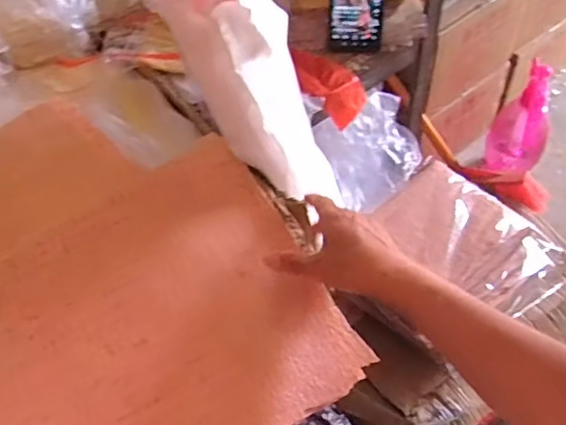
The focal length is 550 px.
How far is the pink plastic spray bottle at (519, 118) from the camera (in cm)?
122.3
